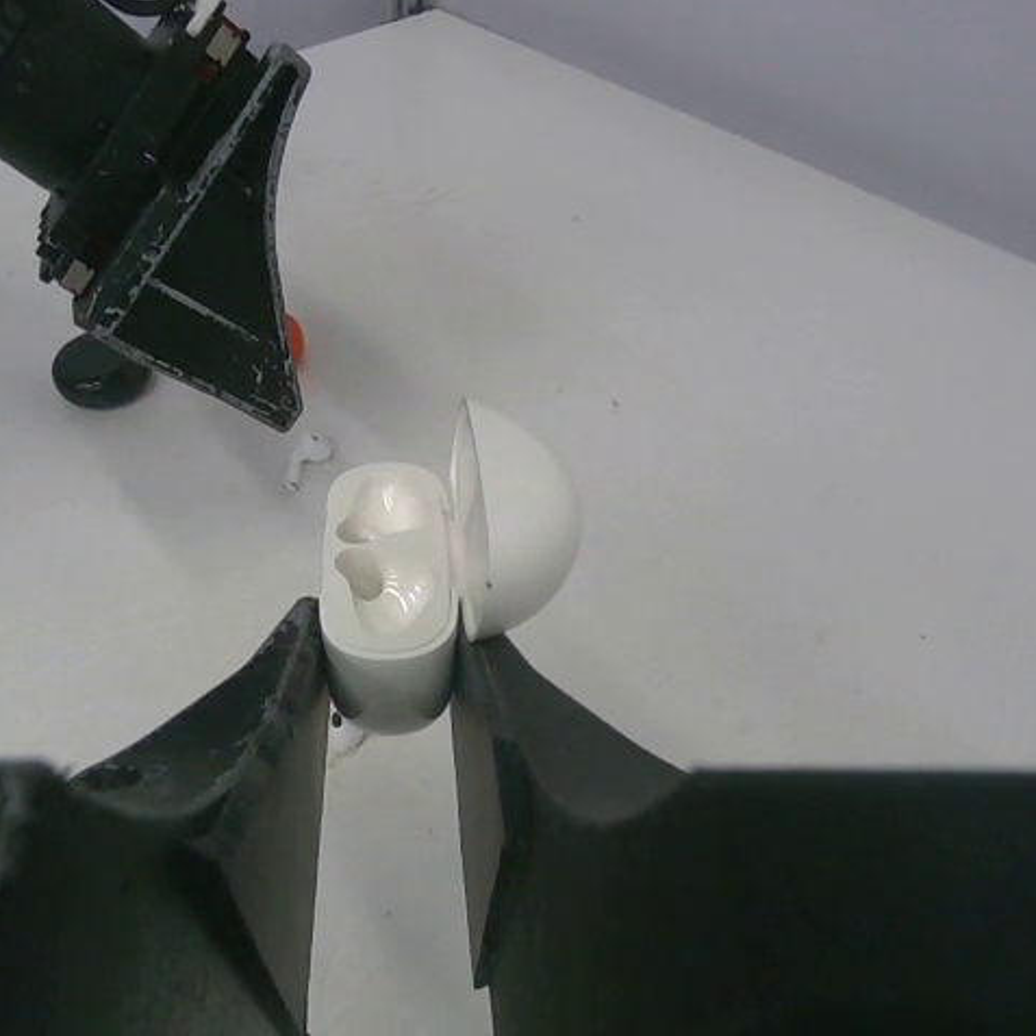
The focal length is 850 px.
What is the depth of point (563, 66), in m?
0.696
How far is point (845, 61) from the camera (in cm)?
54.7
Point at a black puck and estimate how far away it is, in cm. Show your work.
Location: (96, 374)
Opposite edges: (57, 357), (134, 398)
Size in pixels = √((134 - 57)² + (398 - 357)²) = 87 px
Actual size ≈ 4.4 cm
Depth = focal length · actual size / size in pixels = 850 · 4.4 / 87 = 43.0 cm
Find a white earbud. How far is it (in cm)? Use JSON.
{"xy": [313, 450], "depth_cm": 39.5}
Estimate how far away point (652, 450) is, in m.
0.400
